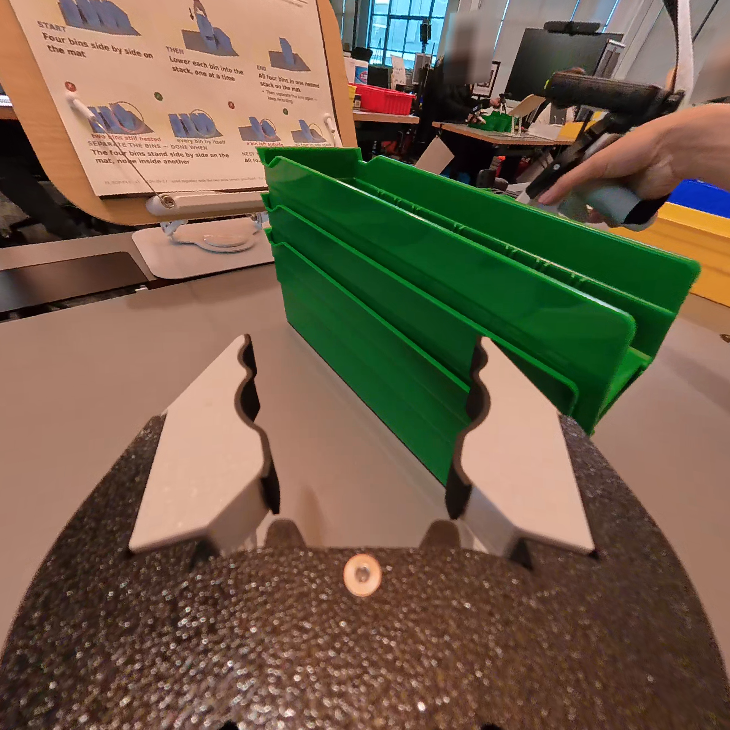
1. For the surface at (103, 236) and the surface at (325, 383), whose distance to the camera is larger?
[a] the surface at (325, 383)
[b] the surface at (103, 236)
b
2. Find the difference in distance from the camera, the surface at (648, 431) versus the surface at (116, 474).
[a] 54 millimeters
[b] 230 millimeters
[c] 112 millimeters
[d] 474 millimeters
b
3. From where this photo was taken, how far away is the surface at (210, 507)?
[a] 114 millimeters
[b] 64 millimeters
b
4. Give me the depth of the surface at (692, 664).
[a] 44 millimeters
[b] 64 millimeters
a
5. Tell me the distance from the viewpoint to the surface at (313, 361).
[a] 312 millimeters
[b] 204 millimeters
[c] 134 millimeters
[d] 88 millimeters
a
6. What's the 3D distance the surface at (210, 507) to the surface at (116, 474)?
26 millimeters.
